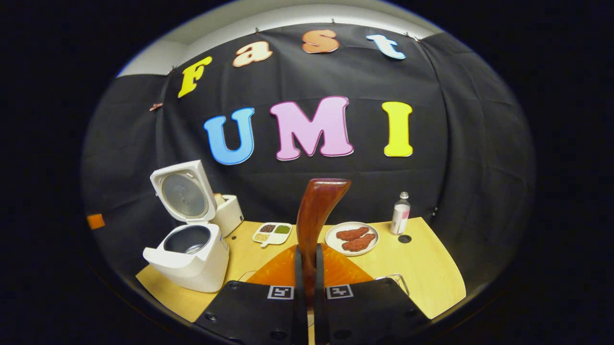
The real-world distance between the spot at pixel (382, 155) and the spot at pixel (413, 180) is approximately 9.5 inches.
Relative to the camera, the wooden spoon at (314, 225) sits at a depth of 4.2 inches.
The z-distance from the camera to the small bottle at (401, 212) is 17.8 inches.
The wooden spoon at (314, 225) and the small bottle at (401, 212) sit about 19.1 inches from each other.
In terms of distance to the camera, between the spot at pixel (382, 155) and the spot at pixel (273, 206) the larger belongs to the spot at pixel (273, 206).
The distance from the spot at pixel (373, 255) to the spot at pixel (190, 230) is 25.8 inches.
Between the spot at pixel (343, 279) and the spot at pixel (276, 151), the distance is 26.8 inches.
